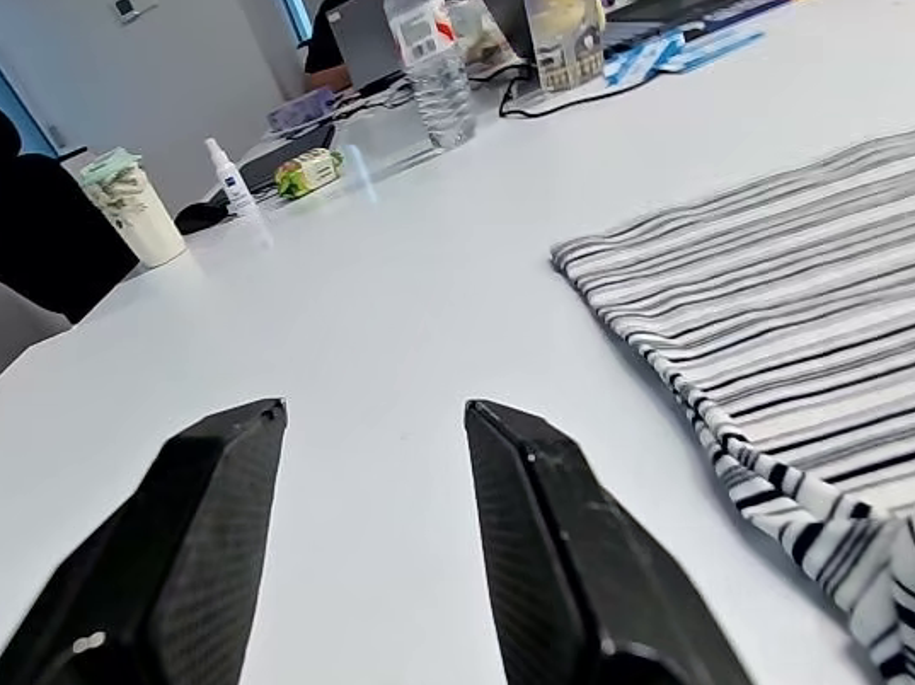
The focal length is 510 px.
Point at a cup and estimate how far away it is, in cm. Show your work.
Position in the image: (135, 210)
Edge pixels: (109, 222), (157, 196)
Apparent size = √((157 - 109)² + (222 - 196)²) = 55 px
Actual size ≈ 7.8 cm
Distance from the camera = focal length · actual size / apparent size = 510 · 7.8 / 55 = 72.3 cm
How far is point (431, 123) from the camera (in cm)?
66.0
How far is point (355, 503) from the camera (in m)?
0.241
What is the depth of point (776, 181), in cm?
30.7
